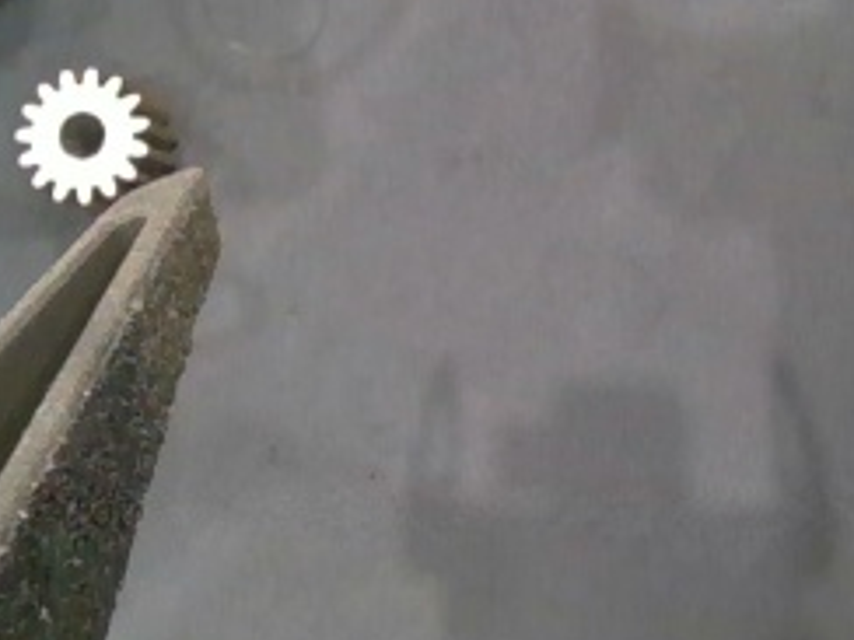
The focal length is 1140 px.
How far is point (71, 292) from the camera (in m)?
0.103
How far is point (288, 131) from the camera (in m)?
0.372
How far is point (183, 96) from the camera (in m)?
0.375
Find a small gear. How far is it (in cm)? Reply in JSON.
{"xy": [99, 145], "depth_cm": 36.0}
